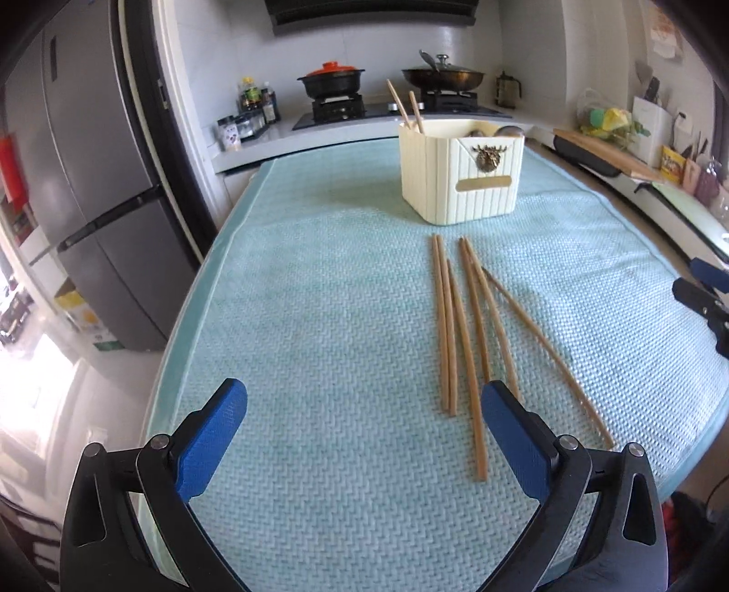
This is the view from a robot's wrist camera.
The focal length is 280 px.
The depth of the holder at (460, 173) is 0.32 m.
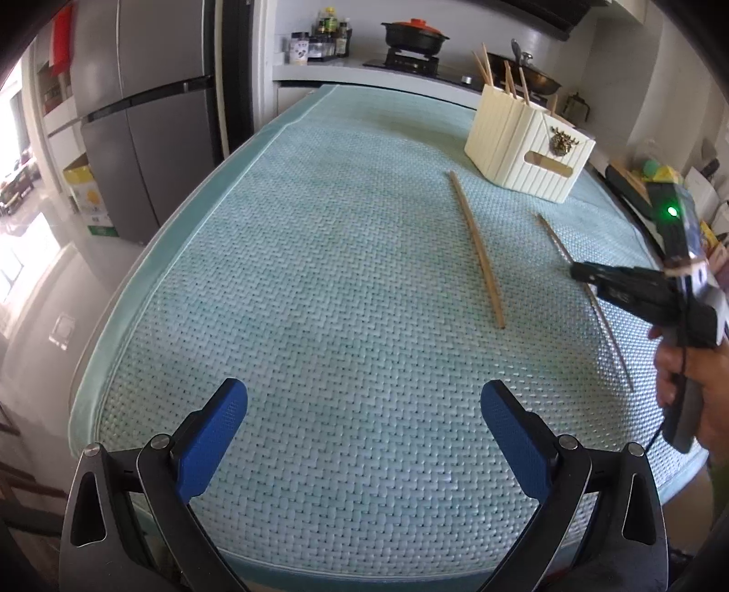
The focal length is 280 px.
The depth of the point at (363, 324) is 0.18 m.
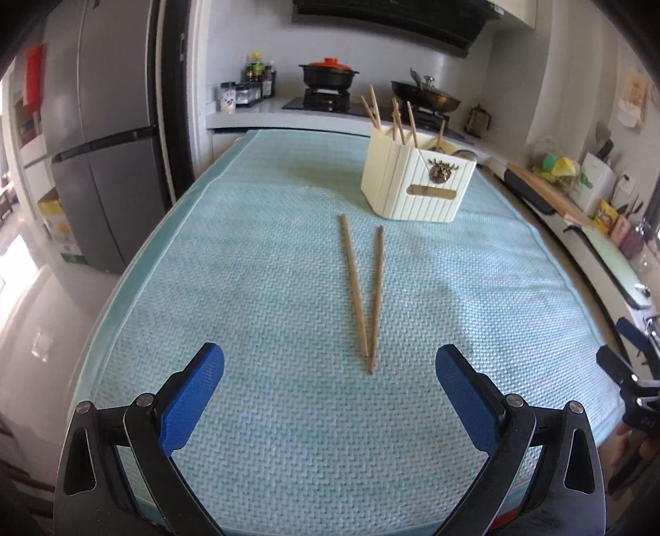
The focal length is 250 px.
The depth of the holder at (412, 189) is 0.36 m.
